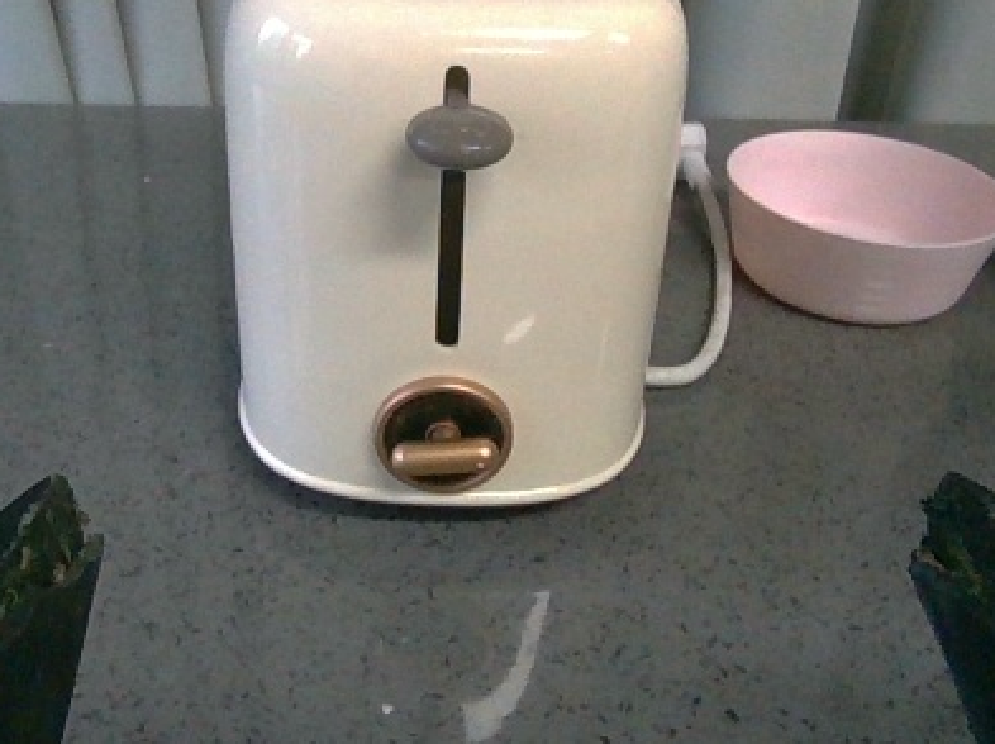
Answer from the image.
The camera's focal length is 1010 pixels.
In a straight line, how far is the glossy cream toaster near (459, 229) from the fingertips?
The distance separating the glossy cream toaster near (459, 229) from the fingertips is 6.1 inches.

